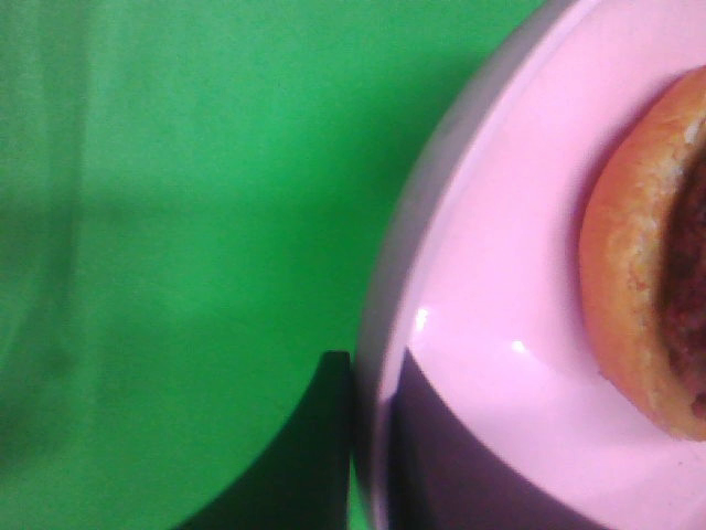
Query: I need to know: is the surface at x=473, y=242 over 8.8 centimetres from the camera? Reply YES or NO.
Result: YES
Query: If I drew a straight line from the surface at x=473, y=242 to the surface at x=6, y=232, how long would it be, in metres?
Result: 0.137 metres
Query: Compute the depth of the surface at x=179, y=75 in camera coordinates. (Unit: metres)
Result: 0.177 metres
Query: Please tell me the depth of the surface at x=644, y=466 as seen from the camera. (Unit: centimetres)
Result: 15.9 centimetres
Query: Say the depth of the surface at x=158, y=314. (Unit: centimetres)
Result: 19.0 centimetres
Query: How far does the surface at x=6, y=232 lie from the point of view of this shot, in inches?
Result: 6.5 inches
